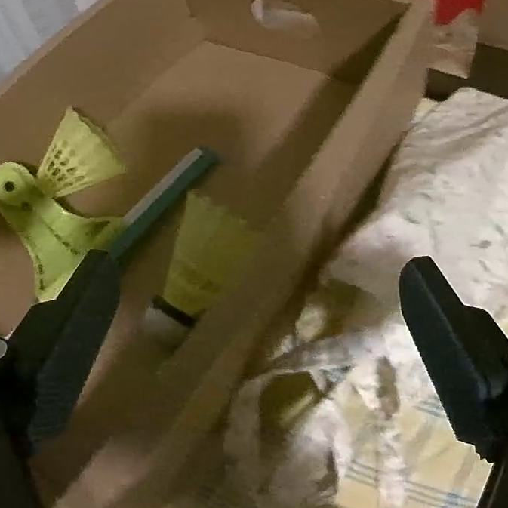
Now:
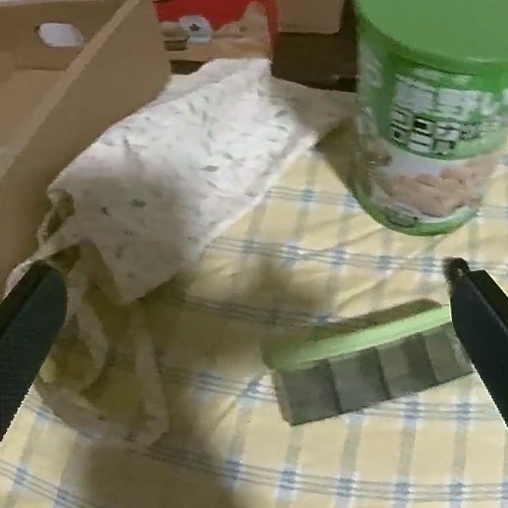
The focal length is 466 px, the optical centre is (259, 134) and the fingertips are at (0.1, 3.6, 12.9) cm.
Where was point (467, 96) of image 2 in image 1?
out of view
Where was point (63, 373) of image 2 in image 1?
[286, 480]
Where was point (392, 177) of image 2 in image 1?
out of view
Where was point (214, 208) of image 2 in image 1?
[488, 298]
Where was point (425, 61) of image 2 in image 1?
out of view
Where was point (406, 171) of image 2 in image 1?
out of view
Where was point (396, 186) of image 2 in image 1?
out of view
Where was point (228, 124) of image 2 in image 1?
[499, 186]
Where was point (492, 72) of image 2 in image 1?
out of view
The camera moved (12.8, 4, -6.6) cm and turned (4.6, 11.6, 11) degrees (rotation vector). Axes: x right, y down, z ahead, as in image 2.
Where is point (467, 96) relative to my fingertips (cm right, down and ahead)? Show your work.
Same point in image 1: out of view, so can't triangulate
Estimated depth ≈ 20.1 cm
Right of the camera ≈ 9.7 cm
Down from the camera ≈ -1.8 cm
Offset = (right, down, depth) − fingertips = (9.7, -1.8, 20.1) − (0.1, 3.6, 12.9) = (9.6, -5.4, 7.2) cm
Between the fingers? no
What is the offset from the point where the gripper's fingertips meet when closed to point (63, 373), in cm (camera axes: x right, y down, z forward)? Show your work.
Same point in image 1: (286, 480)
Lens distortion: too large to triangulate
Estimated depth ≈ 23.9 cm
Right of the camera ≈ -11.9 cm
Down from the camera ≈ 14.6 cm
Offset = (right, down, depth) − fingertips = (-11.9, 14.6, 23.9) − (0.1, 3.6, 12.9) = (-12.0, 11.0, 11.0) cm
Between the fingers? no
